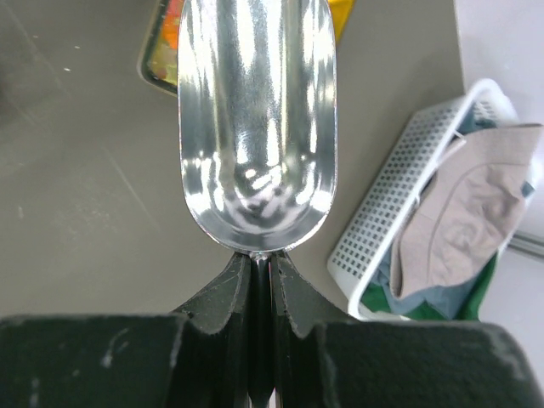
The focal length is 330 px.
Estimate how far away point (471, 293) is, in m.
0.51
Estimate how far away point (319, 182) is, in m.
0.10
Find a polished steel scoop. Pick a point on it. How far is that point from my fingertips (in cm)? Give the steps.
Where the fingertips would meet: at (263, 252), depth ≈ 14.9 cm
Polished steel scoop: at (257, 59), depth ≈ 9.4 cm
Forward = object depth - fingertip depth = 9.4 - 14.9 = -5.5 cm
Right of the fingertips ≈ 0.0 cm
Down from the fingertips ≈ -6.2 cm
Distance = √(forward² + right² + down²) = √((-5.5)² + 0.0² + (-6.2)²) = 8.3 cm
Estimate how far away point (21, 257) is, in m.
0.30
